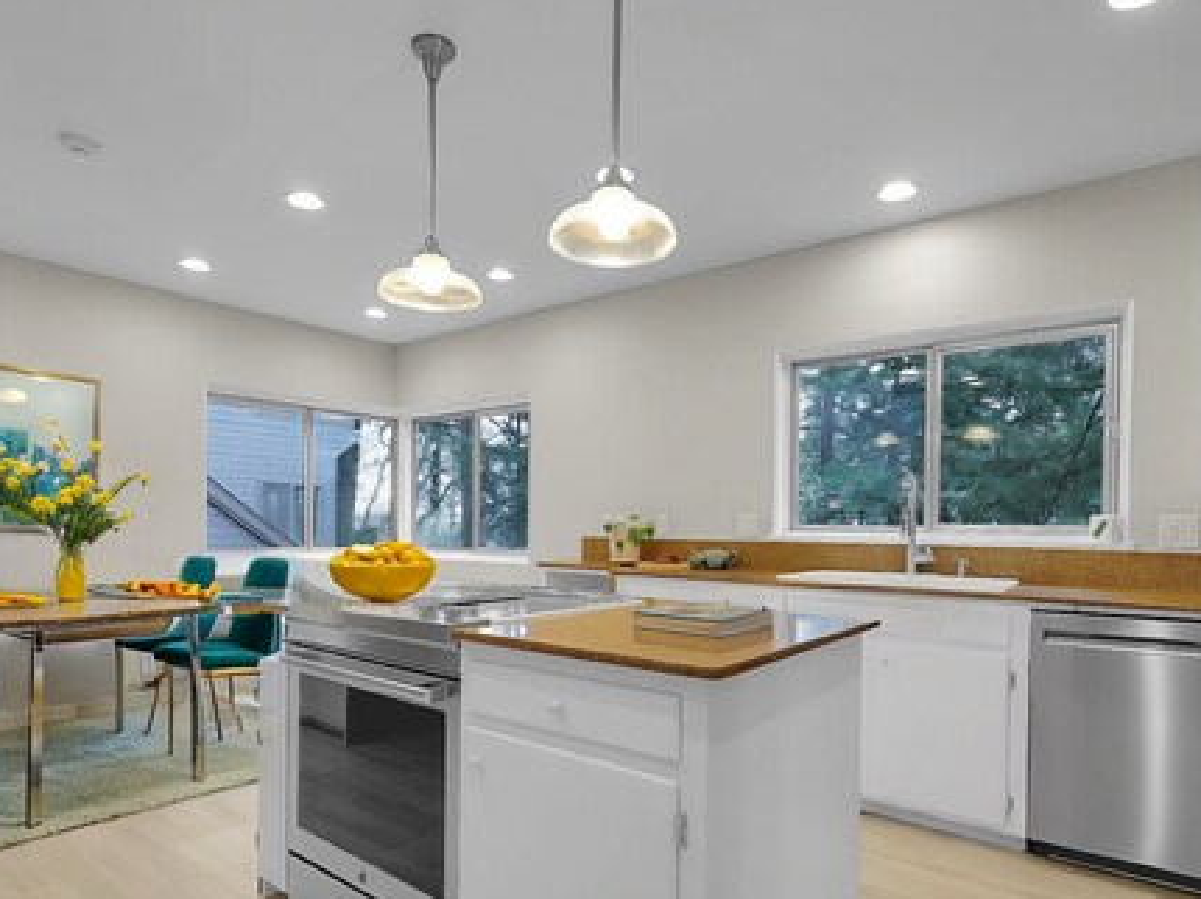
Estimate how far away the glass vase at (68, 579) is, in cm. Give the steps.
Edge pixels: (70, 551), (70, 602)
Physical span: about 21.3 cm
Span in pixels = 602 - 551 = 51 px
Focal length: about 740 px
Depth = focal length * physical span / span in pixels = 740 * 21.3 / 51 = 309.1 cm
